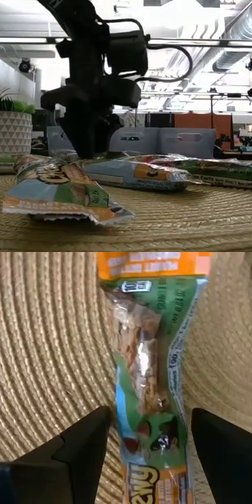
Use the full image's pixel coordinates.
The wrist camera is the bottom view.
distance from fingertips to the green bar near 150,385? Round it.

3 cm

